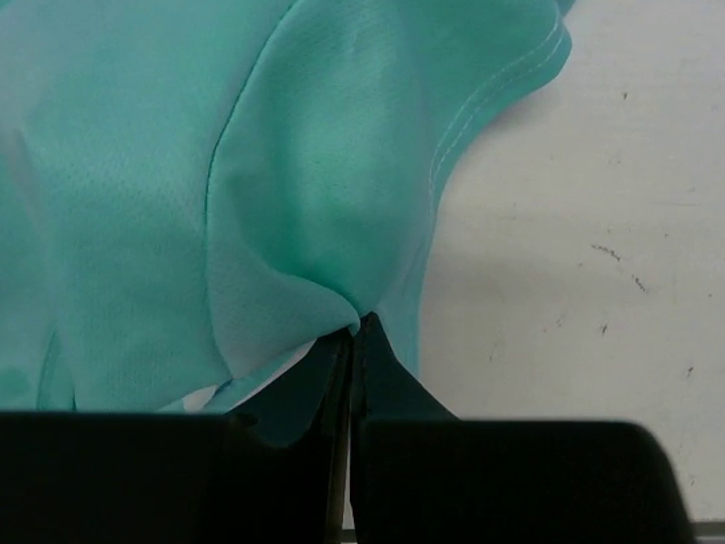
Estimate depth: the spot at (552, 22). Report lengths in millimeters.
I'd estimate 159 mm.
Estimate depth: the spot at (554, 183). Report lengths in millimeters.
I'd estimate 220 mm.
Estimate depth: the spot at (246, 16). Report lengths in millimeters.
I'd estimate 131 mm.
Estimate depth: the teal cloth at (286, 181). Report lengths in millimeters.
I'd estimate 136 mm.
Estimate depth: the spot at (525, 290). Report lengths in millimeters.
I'd estimate 231 mm.
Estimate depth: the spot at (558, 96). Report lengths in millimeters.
I'd estimate 212 mm.
